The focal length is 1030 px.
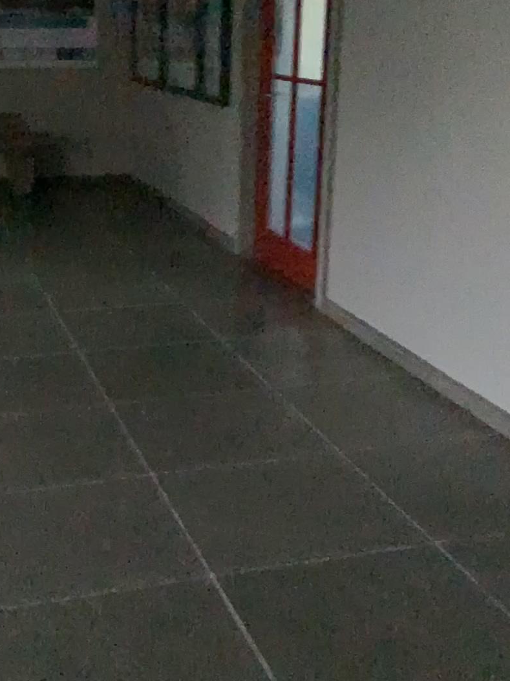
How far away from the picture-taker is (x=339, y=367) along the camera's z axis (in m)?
4.46

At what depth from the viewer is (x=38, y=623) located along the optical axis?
256 cm

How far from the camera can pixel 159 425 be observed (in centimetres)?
382

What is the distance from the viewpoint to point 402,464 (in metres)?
3.54

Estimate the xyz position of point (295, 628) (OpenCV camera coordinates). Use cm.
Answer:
(10, 73, 259)

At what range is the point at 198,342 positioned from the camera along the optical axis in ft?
15.5

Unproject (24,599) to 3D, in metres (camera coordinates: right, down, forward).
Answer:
(-0.61, 0.69, 2.67)

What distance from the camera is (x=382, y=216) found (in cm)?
473

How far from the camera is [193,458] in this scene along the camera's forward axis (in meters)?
3.55

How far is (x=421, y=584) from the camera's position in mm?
2800

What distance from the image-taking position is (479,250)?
397cm

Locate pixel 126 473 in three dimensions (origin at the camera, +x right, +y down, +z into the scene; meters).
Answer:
(-0.43, 0.45, 3.42)
